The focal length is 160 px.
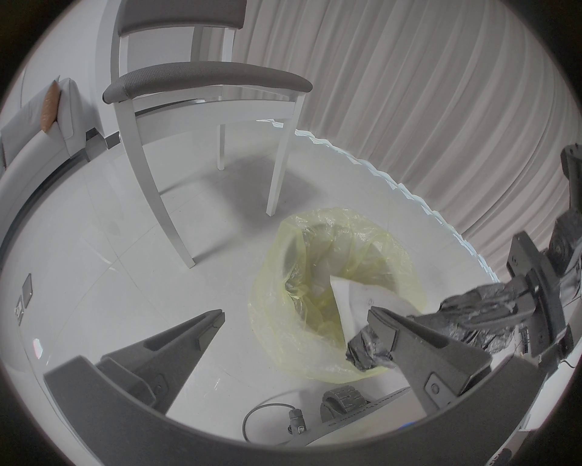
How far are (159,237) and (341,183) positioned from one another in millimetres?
925

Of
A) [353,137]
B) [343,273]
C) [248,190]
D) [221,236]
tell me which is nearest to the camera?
[343,273]

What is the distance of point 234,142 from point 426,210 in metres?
1.60

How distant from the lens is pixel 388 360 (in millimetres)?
105

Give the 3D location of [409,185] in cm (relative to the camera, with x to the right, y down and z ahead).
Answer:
(97.8, -41.0, 109.0)

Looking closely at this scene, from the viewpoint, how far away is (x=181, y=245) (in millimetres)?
335

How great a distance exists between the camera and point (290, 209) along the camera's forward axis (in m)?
0.64

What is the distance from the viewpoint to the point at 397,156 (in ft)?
3.30

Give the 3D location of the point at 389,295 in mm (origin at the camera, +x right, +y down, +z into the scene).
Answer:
(108, 68, 150)

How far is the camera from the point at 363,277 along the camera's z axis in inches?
12.14

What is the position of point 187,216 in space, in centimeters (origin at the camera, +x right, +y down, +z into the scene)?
(-37.7, -6.5, 50.0)

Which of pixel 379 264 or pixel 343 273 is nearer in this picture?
pixel 379 264

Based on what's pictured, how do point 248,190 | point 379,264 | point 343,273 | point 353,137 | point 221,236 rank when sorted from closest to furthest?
point 379,264
point 343,273
point 221,236
point 248,190
point 353,137

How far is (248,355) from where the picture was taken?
1.035ft

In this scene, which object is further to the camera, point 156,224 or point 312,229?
point 156,224

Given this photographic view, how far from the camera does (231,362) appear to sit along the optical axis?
295 mm

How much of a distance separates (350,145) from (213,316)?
55.97 inches

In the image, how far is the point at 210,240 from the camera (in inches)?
18.59

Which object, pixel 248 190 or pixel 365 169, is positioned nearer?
pixel 248 190

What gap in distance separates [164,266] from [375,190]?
1178mm

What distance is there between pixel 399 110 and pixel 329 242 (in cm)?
124.7

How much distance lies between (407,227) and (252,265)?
90.1 centimetres

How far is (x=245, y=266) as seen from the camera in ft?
1.49
